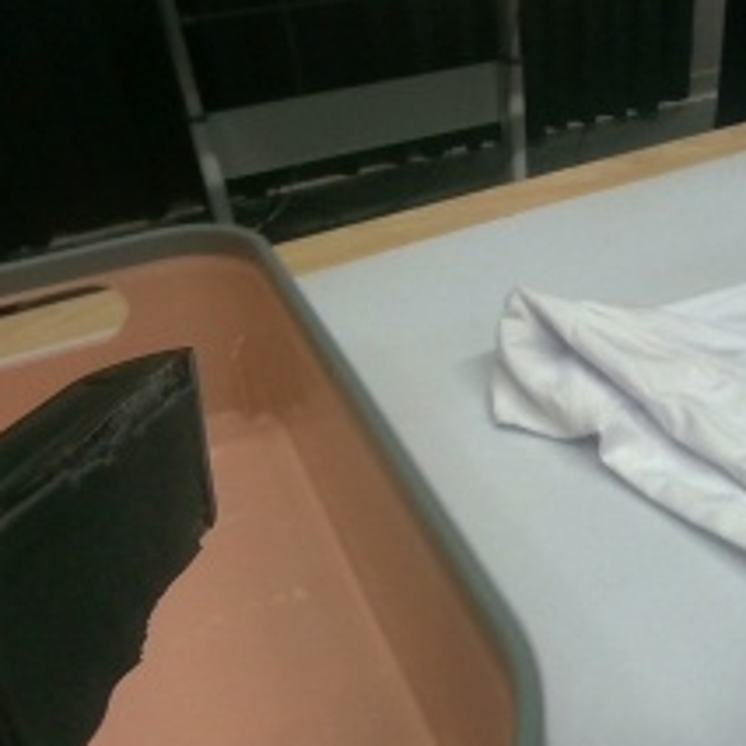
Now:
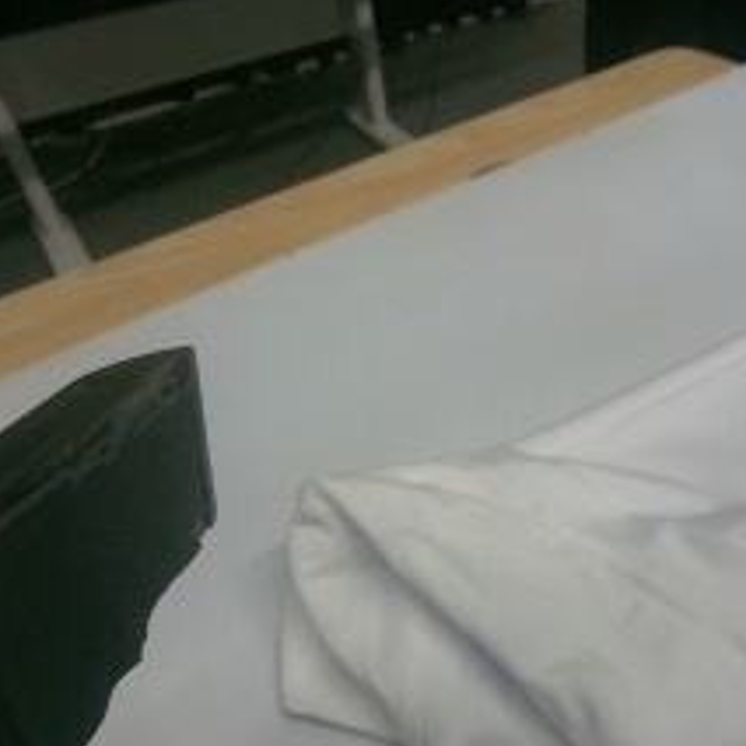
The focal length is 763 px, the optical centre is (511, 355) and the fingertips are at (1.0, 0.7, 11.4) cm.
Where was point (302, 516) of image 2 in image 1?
[508, 312]
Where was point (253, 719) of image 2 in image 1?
[475, 423]
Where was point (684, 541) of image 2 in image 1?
out of view
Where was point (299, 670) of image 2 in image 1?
[503, 402]
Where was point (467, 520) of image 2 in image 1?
[615, 326]
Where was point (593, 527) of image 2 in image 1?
[696, 345]
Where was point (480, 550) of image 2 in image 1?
[620, 345]
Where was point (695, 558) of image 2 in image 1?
out of view
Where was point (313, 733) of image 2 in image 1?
[513, 430]
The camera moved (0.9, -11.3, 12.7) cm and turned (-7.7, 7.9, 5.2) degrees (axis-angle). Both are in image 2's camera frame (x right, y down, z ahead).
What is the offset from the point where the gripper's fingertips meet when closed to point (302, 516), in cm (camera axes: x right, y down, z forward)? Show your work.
Same point in image 1: (508, 312)
Lens distortion: small
Corrected for the turn = (508, 312) rotated by (7.7, -7.9, -5.2) degrees = (392, 212)
Disparity in y = 212 - 516 = -304 px
Pixels from centre = 212 - 355 = -143 px
Depth = (focal length · move down - pixels from centre · move ahead) / disparity = (763 · (-11.3) - (-143) · 12.7) / (-304) = (-8621.9 - (-1816.1)) / (-304) = -6805.8 / (-304) = 22.4 cm
Right of the camera = (x - centre x) · depth / focal length = (302 - 511) · 22.4 / 763 = -6.1 cm
Down from the camera = (y - centre y) · depth / focal length = (516 - 355) · 22.4 / 763 = 4.7 cm
Offset = (right, down, depth) - fingertips = (-6.1, 4.7, 22.4) - (1.0, 0.7, 11.4) = (-7.1, 4.0, 11.0) cm
Between the fingers? no
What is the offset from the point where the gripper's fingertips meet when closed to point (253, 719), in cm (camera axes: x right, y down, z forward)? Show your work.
Same point in image 1: (475, 423)
Lens distortion: small
Corrected for the turn = (475, 423) rotated by (7.7, -7.9, -5.2) degrees = (370, 328)
Disparity in y = 328 - 719 = -391 px
Pixels from centre = 328 - 355 = -27 px
Depth = (focal length · move down - pixels from centre · move ahead) / disparity = (763 · (-11.3) - (-27) · 12.7) / (-391) = (-8621.9 - (-342.9)) / (-391) = -8279 / (-391) = 21.2 cm
Right of the camera = (x - centre x) · depth / focal length = (253 - 511) · 21.2 / 763 = -7.2 cm
Down from the camera = (y - centre y) · depth / focal length = (719 - 355) · 21.2 / 763 = 10.1 cm
Offset = (right, down, depth) - fingertips = (-7.2, 10.1, 21.2) - (1.0, 0.7, 11.4) = (-8.2, 9.4, 9.8) cm
Between the fingers? no
